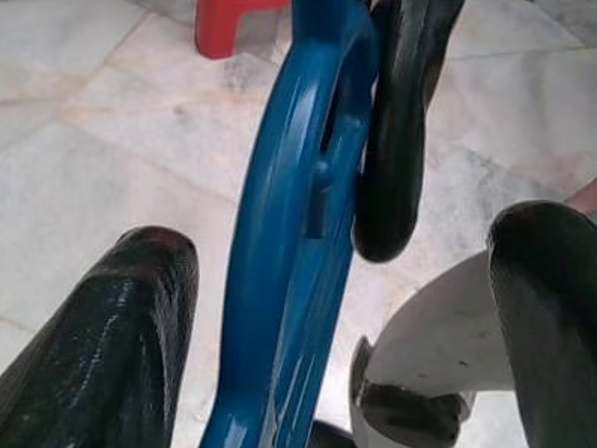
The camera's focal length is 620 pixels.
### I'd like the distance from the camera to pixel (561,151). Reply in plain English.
Pixel (561,151) sits 115.0 centimetres from the camera.

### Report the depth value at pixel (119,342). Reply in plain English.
The estimated depth of pixel (119,342) from the camera is 6.7 centimetres.

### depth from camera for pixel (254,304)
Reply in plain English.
Pixel (254,304) sits 9.0 centimetres from the camera.

